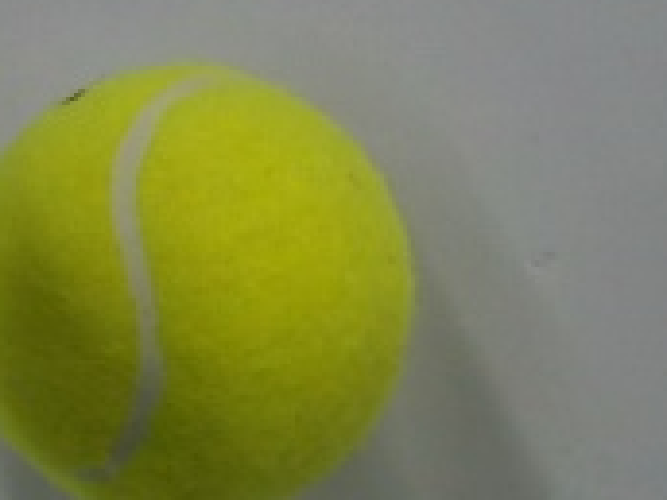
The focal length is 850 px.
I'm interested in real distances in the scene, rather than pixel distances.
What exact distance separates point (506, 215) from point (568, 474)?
49mm

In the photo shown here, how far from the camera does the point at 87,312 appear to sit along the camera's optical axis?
9.7 centimetres

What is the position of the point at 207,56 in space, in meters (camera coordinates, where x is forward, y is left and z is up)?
(0.178, 0.027, 0.042)

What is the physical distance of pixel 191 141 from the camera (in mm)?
104

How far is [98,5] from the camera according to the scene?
0.181 m

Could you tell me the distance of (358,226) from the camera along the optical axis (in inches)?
4.34

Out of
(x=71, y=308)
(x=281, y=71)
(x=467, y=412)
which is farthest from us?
(x=281, y=71)

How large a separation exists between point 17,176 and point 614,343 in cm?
11.1

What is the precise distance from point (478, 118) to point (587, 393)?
0.058 m

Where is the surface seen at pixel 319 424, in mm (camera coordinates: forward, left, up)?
(108, 2, -22)

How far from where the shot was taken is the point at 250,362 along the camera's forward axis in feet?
0.327

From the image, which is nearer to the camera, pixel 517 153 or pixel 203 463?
pixel 203 463

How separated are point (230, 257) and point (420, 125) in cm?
8.6

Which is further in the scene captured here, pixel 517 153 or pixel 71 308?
pixel 517 153

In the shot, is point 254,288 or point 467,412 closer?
point 254,288

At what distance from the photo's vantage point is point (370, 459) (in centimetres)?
15.3

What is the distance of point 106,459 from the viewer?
0.102m

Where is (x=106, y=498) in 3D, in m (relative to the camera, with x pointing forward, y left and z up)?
(0.107, 0.029, -0.032)

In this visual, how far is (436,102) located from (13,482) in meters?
0.111

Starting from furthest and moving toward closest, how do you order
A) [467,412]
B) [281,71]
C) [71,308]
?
[281,71] → [467,412] → [71,308]

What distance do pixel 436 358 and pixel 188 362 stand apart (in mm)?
72

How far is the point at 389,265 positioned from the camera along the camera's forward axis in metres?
0.115

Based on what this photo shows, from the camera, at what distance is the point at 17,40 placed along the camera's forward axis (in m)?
0.177
